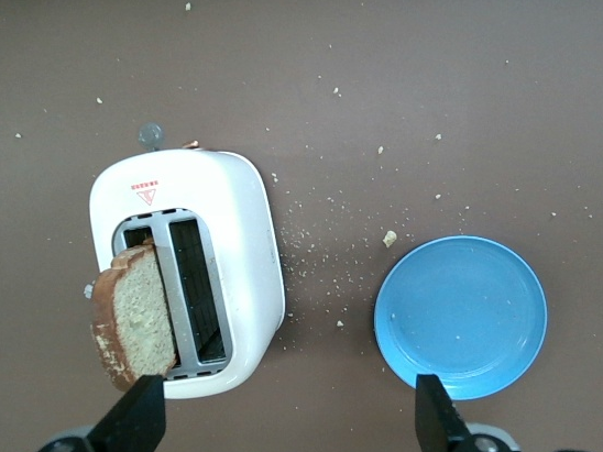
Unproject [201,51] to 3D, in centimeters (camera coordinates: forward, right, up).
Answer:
(50.4, -11.7, 20.6)

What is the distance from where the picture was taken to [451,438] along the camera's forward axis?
0.111m

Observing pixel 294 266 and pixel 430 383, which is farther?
pixel 294 266

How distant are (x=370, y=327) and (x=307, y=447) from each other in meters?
0.182

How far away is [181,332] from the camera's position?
0.380 m

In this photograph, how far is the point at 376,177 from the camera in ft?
1.644

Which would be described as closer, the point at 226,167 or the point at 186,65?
the point at 226,167

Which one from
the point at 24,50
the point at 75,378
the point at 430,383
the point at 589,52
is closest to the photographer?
the point at 430,383

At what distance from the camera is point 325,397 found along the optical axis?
541 mm

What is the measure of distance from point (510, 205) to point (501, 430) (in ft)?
0.903

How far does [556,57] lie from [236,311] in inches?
17.46

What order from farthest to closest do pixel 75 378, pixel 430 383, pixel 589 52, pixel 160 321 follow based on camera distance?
pixel 75 378 → pixel 589 52 → pixel 160 321 → pixel 430 383

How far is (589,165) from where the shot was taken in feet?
1.559

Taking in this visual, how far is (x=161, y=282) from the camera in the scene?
1.239ft

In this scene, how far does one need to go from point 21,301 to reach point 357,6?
560mm

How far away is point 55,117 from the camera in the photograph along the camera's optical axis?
530mm

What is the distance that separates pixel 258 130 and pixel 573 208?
0.382 m

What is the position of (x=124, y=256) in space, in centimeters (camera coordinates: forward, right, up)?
(33.8, -13.8, -2.4)

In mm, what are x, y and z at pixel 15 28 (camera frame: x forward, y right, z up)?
(522, -344, 239)

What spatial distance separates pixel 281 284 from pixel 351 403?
0.600 ft

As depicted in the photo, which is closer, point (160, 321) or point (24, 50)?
point (160, 321)

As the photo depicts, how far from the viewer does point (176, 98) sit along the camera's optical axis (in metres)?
0.513

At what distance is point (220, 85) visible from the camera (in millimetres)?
506
